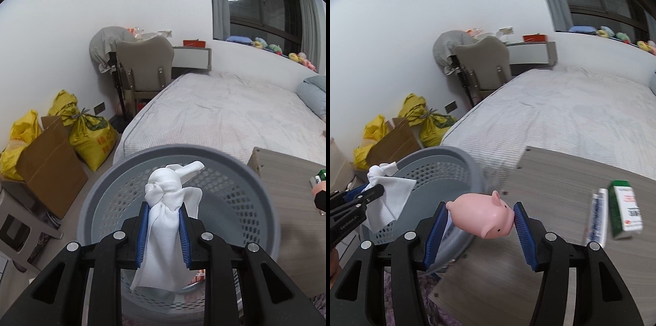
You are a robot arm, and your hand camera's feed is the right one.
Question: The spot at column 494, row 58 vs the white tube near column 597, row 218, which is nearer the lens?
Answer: It's the white tube near column 597, row 218.

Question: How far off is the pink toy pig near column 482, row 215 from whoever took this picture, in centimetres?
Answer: The camera is 9.9 cm from the pink toy pig near column 482, row 215.

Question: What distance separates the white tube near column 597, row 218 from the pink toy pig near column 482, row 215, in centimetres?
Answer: That's roughly 16.0 cm.

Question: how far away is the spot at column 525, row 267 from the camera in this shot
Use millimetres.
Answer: 150 mm, roughly.

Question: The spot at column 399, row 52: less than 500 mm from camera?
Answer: no

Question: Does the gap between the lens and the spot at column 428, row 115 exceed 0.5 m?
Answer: yes

